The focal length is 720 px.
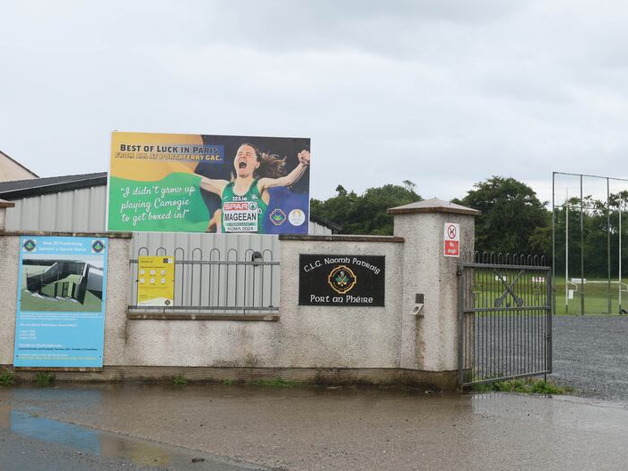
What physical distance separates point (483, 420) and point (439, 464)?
1887 millimetres

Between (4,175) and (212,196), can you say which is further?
(4,175)

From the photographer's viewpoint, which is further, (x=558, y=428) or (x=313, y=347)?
(x=313, y=347)

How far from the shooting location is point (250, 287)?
704 inches

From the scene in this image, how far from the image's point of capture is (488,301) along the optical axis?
958 centimetres

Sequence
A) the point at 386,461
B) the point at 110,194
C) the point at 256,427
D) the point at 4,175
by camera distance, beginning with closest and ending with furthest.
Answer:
the point at 386,461
the point at 256,427
the point at 110,194
the point at 4,175

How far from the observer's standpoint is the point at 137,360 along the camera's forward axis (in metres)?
9.55

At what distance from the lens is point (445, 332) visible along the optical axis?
30.6ft

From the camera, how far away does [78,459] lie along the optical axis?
569cm

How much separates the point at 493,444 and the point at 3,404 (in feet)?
17.4

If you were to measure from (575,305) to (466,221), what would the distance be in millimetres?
34337

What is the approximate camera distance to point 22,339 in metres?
9.55

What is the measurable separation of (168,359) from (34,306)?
1.92m

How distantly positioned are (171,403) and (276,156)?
5.44m

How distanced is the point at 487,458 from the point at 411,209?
4.24m

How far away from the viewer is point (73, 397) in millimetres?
8524

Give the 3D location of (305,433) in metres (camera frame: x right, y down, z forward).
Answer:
(-0.08, 1.86, 6.77)

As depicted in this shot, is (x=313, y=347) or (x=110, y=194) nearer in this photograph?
(x=313, y=347)

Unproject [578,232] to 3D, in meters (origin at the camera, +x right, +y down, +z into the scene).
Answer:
(13.25, -0.13, 35.81)

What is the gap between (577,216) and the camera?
3610cm

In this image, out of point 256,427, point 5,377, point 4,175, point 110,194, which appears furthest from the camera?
point 4,175

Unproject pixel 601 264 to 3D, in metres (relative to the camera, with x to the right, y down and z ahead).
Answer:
(14.74, 1.51, 36.60)

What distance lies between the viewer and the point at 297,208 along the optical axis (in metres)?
12.4
